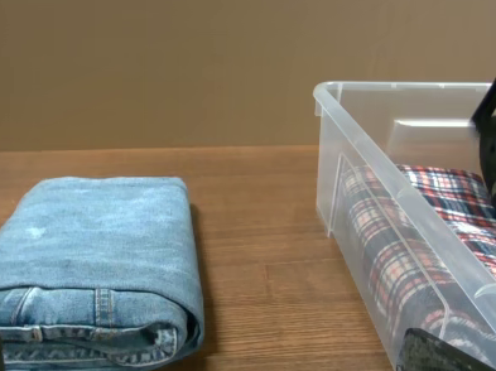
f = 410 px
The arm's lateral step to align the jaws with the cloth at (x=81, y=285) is 3.3 inches left.
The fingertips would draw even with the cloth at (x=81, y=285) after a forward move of 6.2 inches.
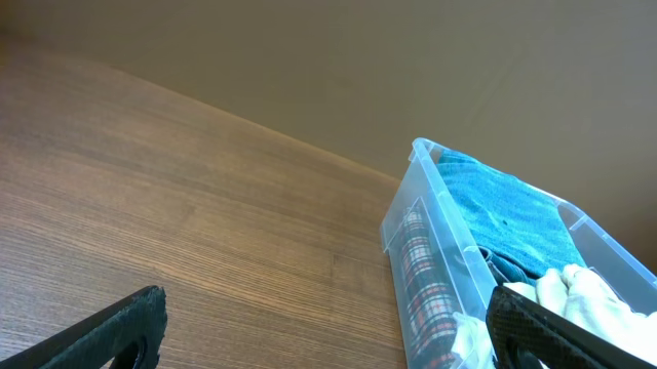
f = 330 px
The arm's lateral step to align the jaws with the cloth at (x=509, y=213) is 8.8 inches right.
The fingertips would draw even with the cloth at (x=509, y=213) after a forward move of 11.1 inches.
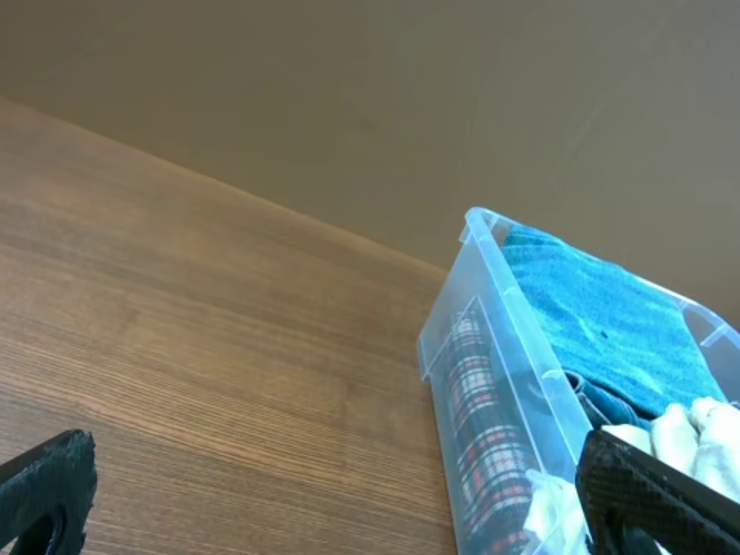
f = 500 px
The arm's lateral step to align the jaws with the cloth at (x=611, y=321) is 8.8 inches right.
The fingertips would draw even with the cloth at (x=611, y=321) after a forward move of 11.1 inches.
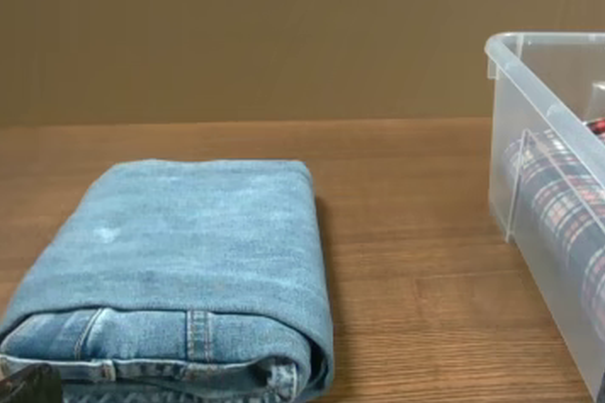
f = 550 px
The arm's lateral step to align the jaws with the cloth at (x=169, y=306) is 3.3 inches left.
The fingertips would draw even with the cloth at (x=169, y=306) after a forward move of 6.2 inches.
